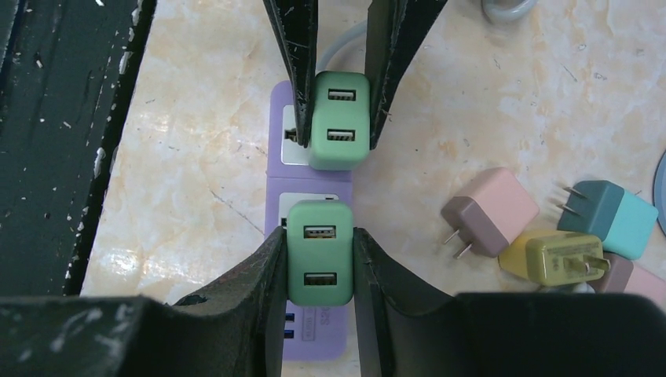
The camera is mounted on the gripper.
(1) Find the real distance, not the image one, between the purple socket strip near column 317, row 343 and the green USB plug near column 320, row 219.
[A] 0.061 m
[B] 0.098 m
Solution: [B] 0.098 m
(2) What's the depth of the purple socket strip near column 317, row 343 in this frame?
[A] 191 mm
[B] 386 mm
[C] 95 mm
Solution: [A] 191 mm
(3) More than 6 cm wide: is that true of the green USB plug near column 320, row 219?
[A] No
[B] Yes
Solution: [A] No
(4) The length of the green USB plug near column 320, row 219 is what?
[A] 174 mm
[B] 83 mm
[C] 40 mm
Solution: [C] 40 mm
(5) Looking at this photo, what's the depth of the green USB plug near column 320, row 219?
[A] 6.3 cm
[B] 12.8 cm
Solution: [B] 12.8 cm
